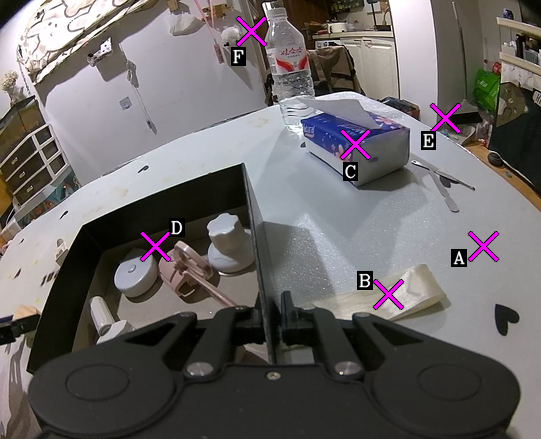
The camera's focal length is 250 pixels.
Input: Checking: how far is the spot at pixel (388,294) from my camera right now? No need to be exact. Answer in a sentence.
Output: Seen from the camera, the spot at pixel (388,294) lies at a depth of 16 centimeters.
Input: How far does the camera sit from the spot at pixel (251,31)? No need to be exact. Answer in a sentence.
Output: From the viewpoint of this photo, the spot at pixel (251,31) is 86 centimeters away.
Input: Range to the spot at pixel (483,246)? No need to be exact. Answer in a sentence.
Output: In camera coordinates, the spot at pixel (483,246) has a depth of 17 centimeters.
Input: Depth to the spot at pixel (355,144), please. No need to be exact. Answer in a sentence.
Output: The depth at the spot at pixel (355,144) is 23 centimeters.
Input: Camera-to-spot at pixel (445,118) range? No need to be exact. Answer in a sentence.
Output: From where the picture was taken, the spot at pixel (445,118) is about 124 centimeters away.
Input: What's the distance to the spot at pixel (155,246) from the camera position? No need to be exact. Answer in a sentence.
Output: The distance between the lens and the spot at pixel (155,246) is 25 centimeters.
